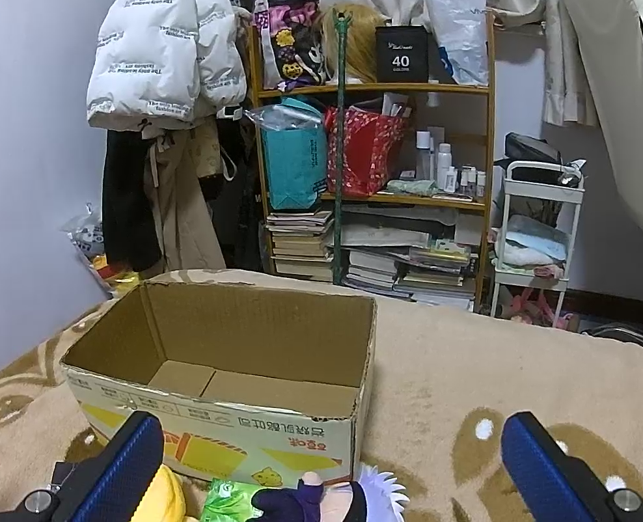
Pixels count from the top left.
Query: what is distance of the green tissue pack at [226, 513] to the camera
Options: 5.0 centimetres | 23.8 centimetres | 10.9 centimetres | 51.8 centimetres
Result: 23.8 centimetres
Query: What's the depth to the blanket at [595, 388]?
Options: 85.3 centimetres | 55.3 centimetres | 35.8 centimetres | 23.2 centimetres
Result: 35.8 centimetres
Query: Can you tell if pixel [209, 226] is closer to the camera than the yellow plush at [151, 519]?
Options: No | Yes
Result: No
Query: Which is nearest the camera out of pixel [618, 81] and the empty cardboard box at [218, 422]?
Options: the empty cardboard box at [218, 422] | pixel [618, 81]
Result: the empty cardboard box at [218, 422]
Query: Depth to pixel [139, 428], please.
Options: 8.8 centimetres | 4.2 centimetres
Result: 8.8 centimetres
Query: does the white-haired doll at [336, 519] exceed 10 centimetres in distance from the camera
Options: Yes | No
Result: Yes
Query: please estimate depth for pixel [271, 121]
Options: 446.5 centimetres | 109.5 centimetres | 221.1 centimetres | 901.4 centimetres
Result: 109.5 centimetres
